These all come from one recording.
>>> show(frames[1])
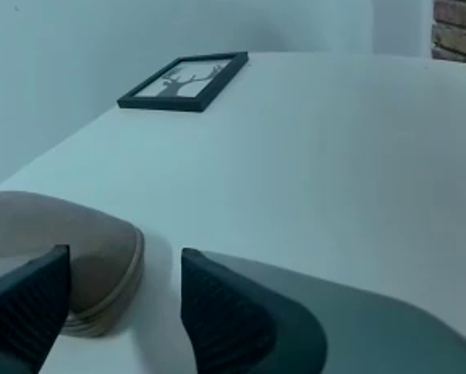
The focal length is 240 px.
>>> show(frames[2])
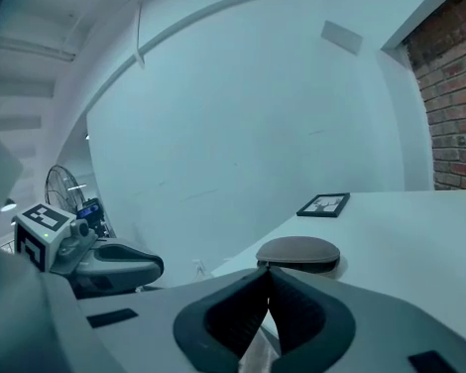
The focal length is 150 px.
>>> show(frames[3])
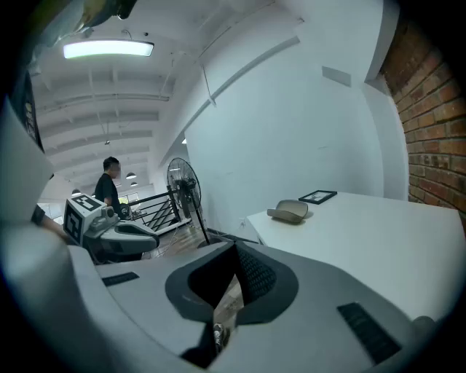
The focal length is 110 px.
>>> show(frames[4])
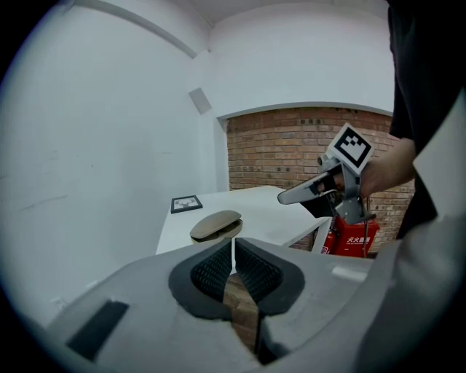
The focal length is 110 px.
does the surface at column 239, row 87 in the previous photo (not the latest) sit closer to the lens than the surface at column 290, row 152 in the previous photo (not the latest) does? no
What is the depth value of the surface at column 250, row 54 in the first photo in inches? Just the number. 17.9
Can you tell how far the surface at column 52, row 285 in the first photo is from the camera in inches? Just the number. 3.2
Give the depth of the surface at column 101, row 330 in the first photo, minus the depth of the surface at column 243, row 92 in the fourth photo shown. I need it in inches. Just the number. -25.8
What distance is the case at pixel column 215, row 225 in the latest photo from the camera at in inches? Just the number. 11.1
